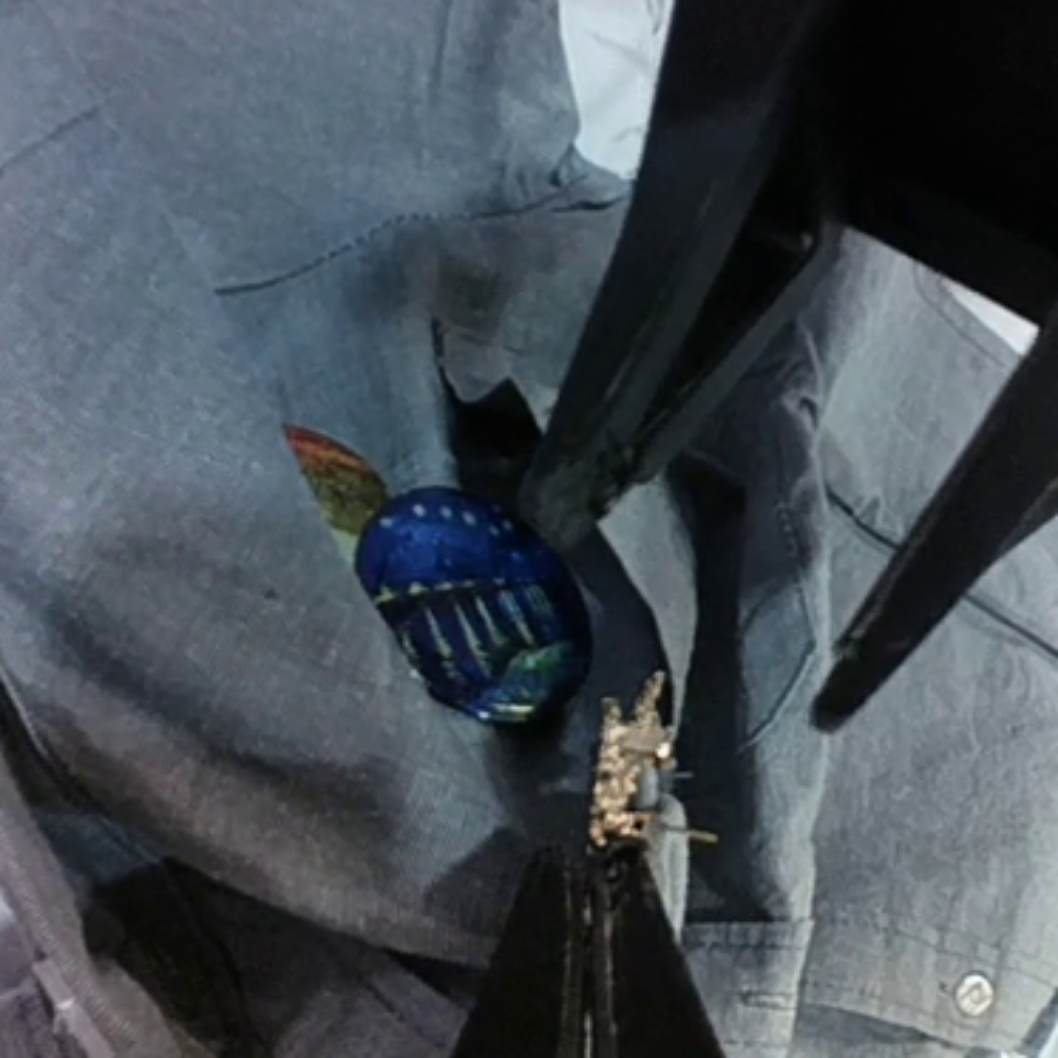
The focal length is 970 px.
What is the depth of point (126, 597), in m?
0.094
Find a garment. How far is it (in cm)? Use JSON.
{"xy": [205, 165], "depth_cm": 19.3}
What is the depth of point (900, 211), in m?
0.137
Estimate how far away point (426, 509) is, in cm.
15.4
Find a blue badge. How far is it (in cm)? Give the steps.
Location: (483, 605)
Edge pixels: (415, 492), (546, 711)
Span in pixels = sqrt((546 - 415)^2 + (711 - 492)^2) = 255 px
Physical span: about 4.1 cm
Depth = focal length * physical span / span in pixels = 970 * 4.1 / 255 = 15.6 cm
